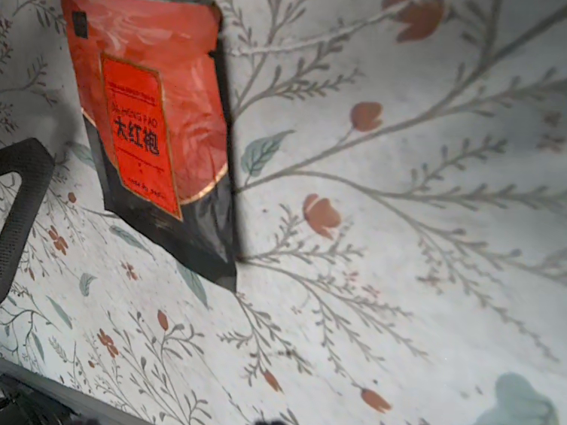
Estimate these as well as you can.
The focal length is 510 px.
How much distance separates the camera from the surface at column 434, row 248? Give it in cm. 12.7 centimeters
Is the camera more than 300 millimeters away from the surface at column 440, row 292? no
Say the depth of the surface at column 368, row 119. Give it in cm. 12.1 centimeters
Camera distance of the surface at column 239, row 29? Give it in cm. 12.9 centimeters
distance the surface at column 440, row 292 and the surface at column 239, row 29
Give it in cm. 7.8 centimeters
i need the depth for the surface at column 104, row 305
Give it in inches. 10.7 inches
